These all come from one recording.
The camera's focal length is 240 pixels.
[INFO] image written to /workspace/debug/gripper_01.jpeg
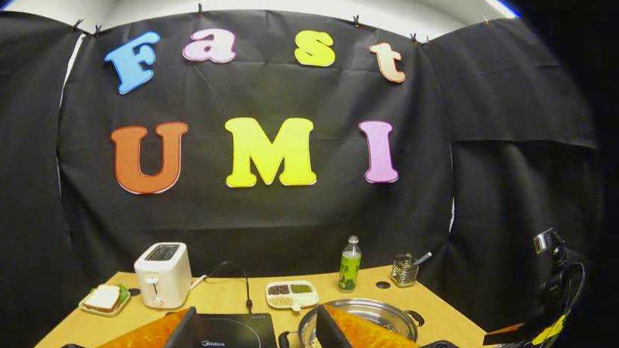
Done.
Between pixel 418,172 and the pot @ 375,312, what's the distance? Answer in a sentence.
In the real scene, pixel 418,172 and the pot @ 375,312 are separated by 0.760 m, point to point.
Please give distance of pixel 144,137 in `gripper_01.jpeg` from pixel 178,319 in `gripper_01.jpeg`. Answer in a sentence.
From pixel 144,137 in `gripper_01.jpeg` to pixel 178,319 in `gripper_01.jpeg` it is 0.850 m.
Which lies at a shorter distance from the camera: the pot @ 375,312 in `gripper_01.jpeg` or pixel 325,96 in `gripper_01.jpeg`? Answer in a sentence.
In the depth comparison of the pot @ 375,312 in `gripper_01.jpeg` and pixel 325,96 in `gripper_01.jpeg`, the closer one is the pot @ 375,312 in `gripper_01.jpeg`.
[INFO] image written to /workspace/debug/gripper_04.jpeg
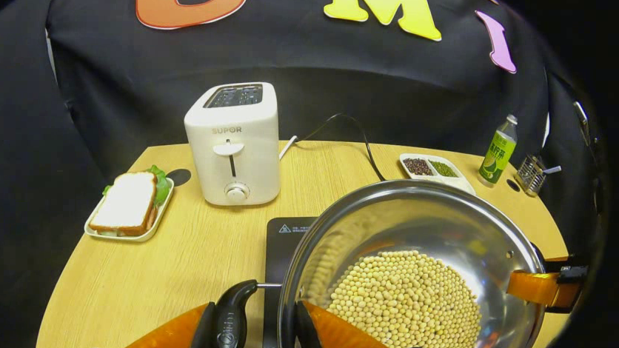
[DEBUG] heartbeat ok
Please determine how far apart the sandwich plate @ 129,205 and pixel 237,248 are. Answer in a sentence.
The distance of the sandwich plate @ 129,205 from pixel 237,248 is about 0.173 m.
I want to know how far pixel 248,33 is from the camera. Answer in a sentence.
The camera is separated from pixel 248,33 by 0.427 m.
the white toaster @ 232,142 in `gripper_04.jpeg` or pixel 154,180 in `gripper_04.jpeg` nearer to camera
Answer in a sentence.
In the depth comparison of the white toaster @ 232,142 in `gripper_04.jpeg` and pixel 154,180 in `gripper_04.jpeg`, the closer one is the white toaster @ 232,142 in `gripper_04.jpeg`.
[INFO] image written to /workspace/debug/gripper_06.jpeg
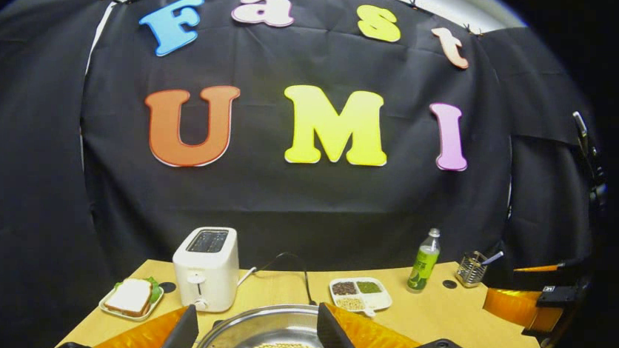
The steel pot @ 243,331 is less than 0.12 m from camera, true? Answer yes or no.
no
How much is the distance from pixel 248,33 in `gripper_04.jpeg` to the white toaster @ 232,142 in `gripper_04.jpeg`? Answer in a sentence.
The distance separating pixel 248,33 in `gripper_04.jpeg` and the white toaster @ 232,142 in `gripper_04.jpeg` is roughly 0.356 m.
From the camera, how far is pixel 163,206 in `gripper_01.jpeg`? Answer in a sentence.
Measured from the camera, pixel 163,206 in `gripper_01.jpeg` is 0.722 m away.
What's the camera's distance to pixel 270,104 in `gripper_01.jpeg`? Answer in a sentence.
Judging by eye, pixel 270,104 in `gripper_01.jpeg` is 0.862 m from the camera.
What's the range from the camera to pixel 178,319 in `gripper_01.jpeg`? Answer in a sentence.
The distance from the camera to pixel 178,319 in `gripper_01.jpeg` is 0.098 m.
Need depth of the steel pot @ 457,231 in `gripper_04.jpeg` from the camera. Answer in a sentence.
The distance from the camera to the steel pot @ 457,231 in `gripper_04.jpeg` is 0.224 m.
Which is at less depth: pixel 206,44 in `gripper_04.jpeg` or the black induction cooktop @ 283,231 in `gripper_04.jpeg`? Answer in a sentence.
When pixel 206,44 in `gripper_04.jpeg` and the black induction cooktop @ 283,231 in `gripper_04.jpeg` are compared by distance to the camera, the closer is the black induction cooktop @ 283,231 in `gripper_04.jpeg`.
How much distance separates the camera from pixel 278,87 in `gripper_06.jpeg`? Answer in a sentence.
The distance from the camera to pixel 278,87 in `gripper_06.jpeg` comes out to 0.693 m.
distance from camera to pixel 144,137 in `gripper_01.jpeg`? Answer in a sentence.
In camera coordinates, pixel 144,137 in `gripper_01.jpeg` has a depth of 0.712 m.
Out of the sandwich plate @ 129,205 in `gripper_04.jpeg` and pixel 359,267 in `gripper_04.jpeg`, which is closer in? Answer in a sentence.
Between pixel 359,267 in `gripper_04.jpeg` and the sandwich plate @ 129,205 in `gripper_04.jpeg`, the nearer to the camera turns out to be pixel 359,267 in `gripper_04.jpeg`.
